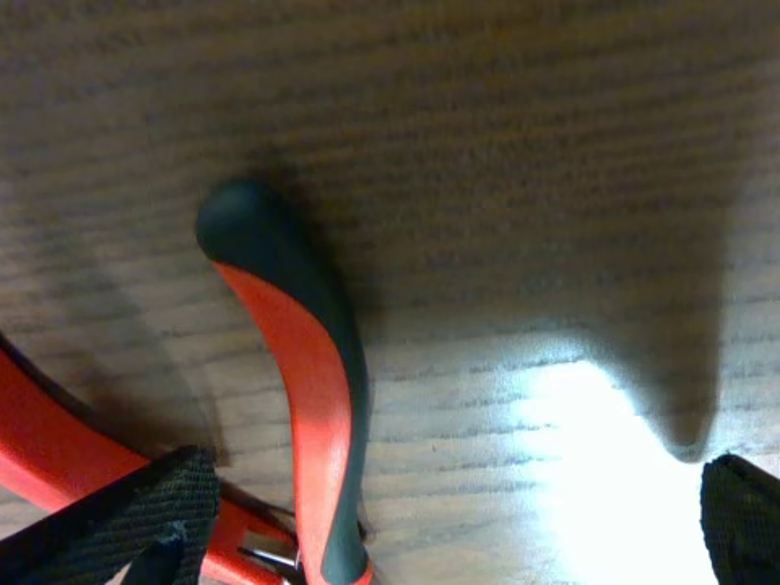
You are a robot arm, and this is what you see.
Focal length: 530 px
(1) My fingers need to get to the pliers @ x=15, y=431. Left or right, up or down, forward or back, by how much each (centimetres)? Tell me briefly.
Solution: Roughly 7.3 centimetres left, 1.3 centimetres up and 0.3 centimetres back.
